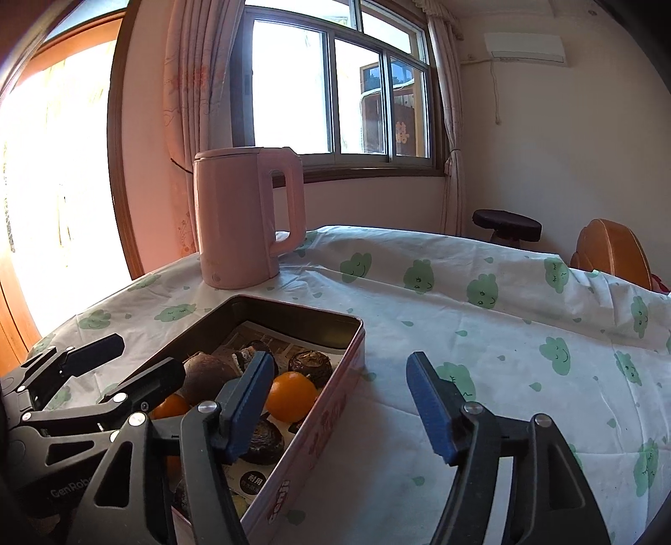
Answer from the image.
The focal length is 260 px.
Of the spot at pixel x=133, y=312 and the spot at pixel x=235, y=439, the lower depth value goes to the spot at pixel x=235, y=439.
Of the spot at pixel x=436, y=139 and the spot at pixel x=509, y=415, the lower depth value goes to the spot at pixel x=509, y=415.
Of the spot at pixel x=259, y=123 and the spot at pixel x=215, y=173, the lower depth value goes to the spot at pixel x=215, y=173.
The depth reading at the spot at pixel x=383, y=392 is 0.201 meters.
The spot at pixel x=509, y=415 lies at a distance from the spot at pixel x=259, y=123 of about 1.371 meters.
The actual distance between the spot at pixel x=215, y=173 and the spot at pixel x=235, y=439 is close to 0.356 meters.
